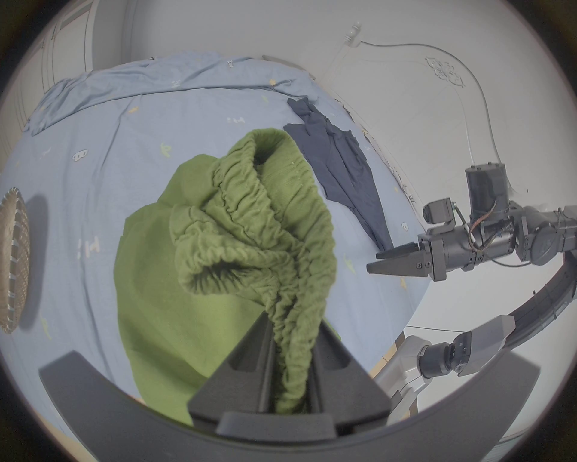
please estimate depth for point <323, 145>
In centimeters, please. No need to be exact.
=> 44 cm
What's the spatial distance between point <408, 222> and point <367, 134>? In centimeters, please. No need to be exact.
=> 54 cm
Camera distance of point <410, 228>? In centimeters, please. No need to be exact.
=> 51 cm
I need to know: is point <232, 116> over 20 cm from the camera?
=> yes
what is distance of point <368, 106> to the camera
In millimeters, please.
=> 669 mm
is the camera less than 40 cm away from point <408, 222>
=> no
